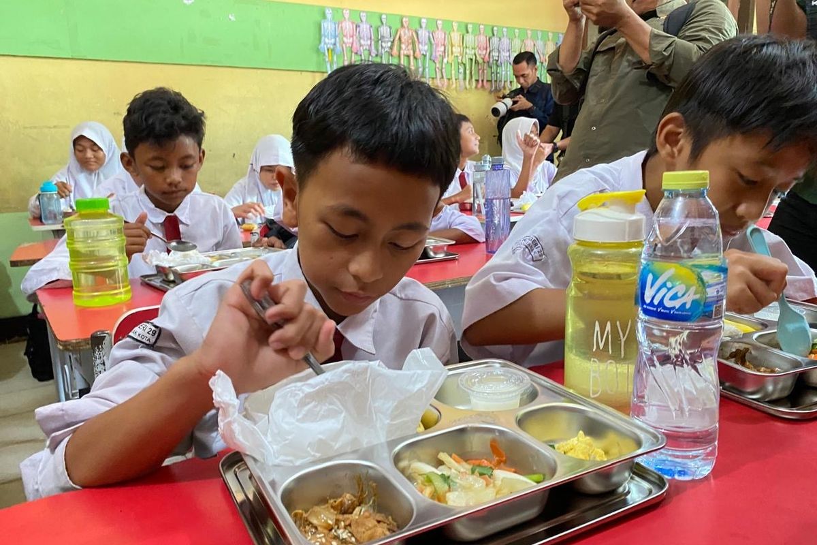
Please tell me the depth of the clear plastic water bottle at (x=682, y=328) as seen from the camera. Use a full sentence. The picture puts the clear plastic water bottle at (x=682, y=328) at a depth of 60 cm.
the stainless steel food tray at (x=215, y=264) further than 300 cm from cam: no
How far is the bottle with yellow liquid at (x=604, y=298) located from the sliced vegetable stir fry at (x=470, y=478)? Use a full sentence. The actual distance between the bottle with yellow liquid at (x=604, y=298) and the sliced vegetable stir fry at (x=470, y=478) is close to 20 cm.
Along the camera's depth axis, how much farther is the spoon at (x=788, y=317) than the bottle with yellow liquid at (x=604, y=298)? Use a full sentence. How much farther the spoon at (x=788, y=317) is than the bottle with yellow liquid at (x=604, y=298) from the camera: 11 cm.
